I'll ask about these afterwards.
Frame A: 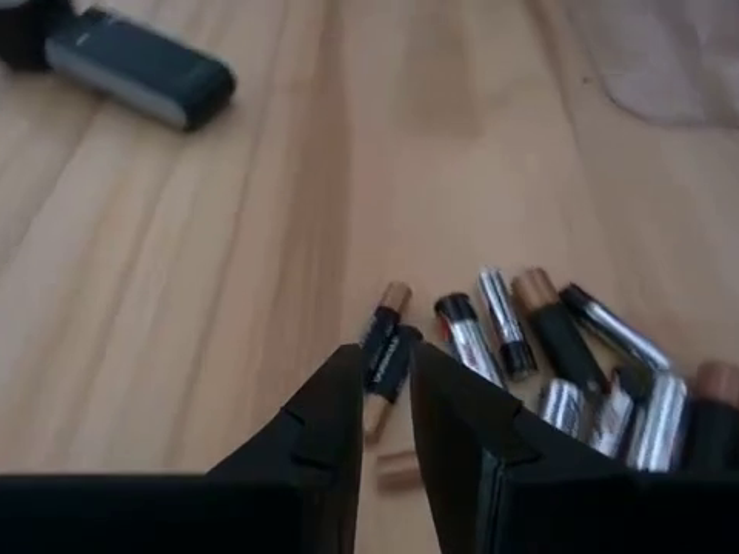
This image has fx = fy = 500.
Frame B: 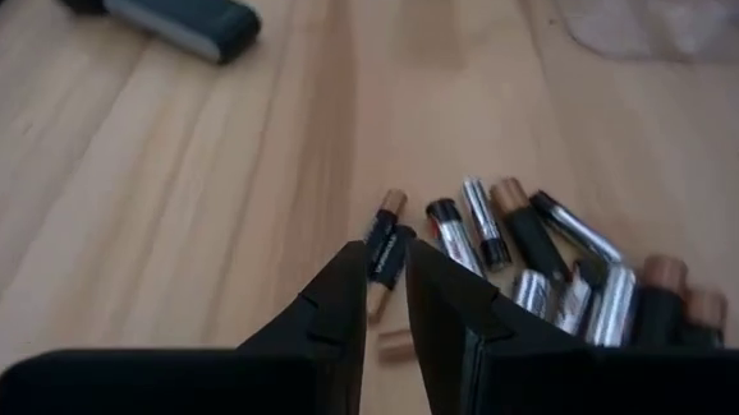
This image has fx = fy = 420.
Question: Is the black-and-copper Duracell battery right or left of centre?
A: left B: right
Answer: B

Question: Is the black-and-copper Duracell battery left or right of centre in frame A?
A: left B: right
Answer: B

